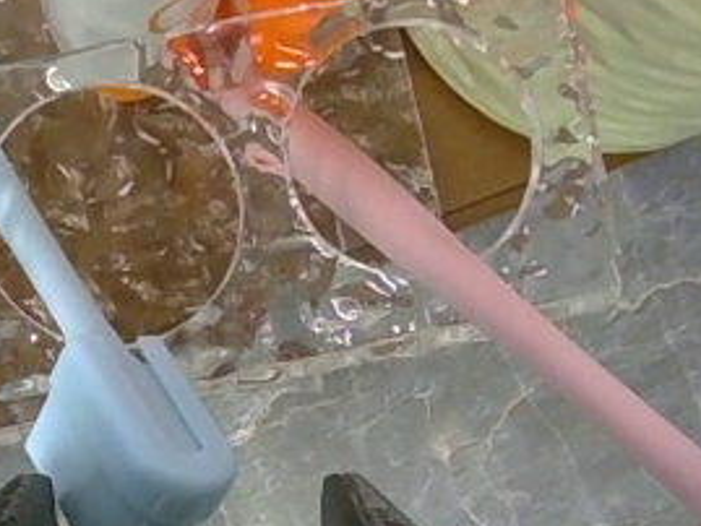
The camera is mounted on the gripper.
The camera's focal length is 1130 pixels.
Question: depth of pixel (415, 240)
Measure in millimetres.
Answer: 164 mm

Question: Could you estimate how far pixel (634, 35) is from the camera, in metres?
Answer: 0.197 m

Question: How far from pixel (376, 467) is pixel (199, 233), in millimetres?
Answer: 123 mm

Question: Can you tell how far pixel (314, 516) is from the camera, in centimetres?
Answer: 26.8 cm

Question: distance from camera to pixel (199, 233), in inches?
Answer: 6.5 in

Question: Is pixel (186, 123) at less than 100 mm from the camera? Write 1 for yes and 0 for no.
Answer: 0

